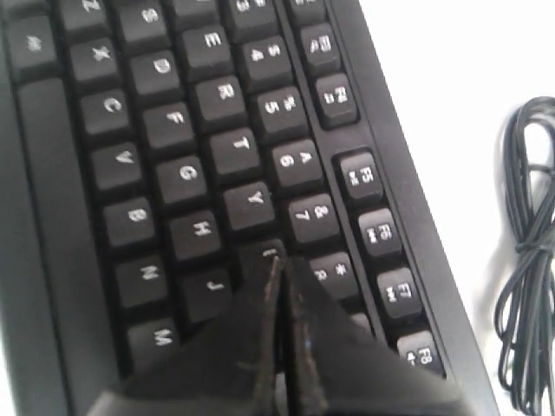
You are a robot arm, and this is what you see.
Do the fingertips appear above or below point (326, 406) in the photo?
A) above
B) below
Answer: A
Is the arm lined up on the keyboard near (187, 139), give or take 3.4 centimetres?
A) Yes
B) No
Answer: B
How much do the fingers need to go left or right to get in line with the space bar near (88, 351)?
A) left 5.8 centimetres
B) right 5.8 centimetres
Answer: A
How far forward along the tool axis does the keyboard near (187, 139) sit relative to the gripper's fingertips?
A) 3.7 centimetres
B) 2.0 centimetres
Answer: A
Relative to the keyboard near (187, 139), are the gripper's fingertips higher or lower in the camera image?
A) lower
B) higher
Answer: A
